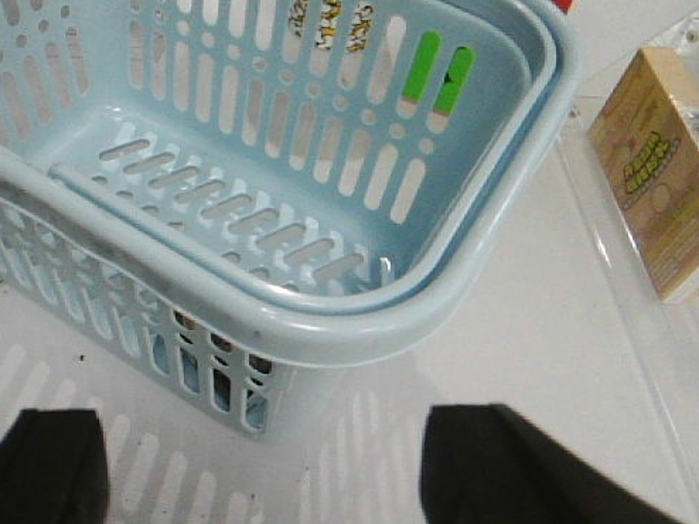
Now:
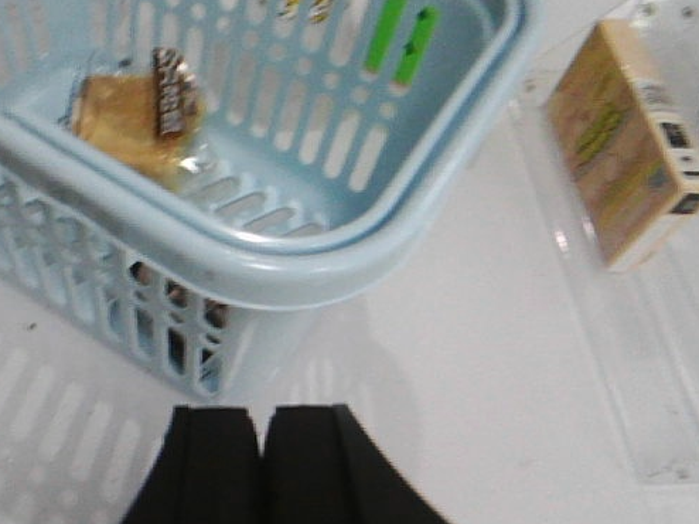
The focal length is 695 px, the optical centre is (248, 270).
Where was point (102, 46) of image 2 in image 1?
[140, 83]
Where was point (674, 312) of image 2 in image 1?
out of view
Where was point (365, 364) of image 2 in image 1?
[407, 399]
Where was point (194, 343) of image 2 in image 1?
[239, 384]
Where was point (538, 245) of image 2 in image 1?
[584, 274]
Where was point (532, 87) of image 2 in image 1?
[575, 113]
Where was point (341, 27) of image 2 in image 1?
[381, 63]
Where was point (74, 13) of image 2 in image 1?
[116, 50]
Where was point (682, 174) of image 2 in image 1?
out of view
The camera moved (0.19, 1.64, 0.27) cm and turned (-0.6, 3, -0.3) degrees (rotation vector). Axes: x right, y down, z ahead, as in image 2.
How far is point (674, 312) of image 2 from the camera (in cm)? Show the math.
In image 1: out of view, so can't triangulate
Depth ≈ 46.4 cm
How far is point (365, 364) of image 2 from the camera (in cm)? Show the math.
In image 1: (407, 399)
Lens distortion: small
Corrected for the turn = (407, 399) rotated by (0.6, -3, 0.3) degrees = (368, 391)
Disparity in y = 391 - 364 = 27 px
Pixels from centre = 391 - 270 = 121 px
Depth = (focal length · move down - pixels from centre · move ahead) / disparity = (695 · 1.64 - 121 · 0.27) / 27 = (1139.8 - 32.67) / 27 = 1107.13 / 27 = 41.0 cm
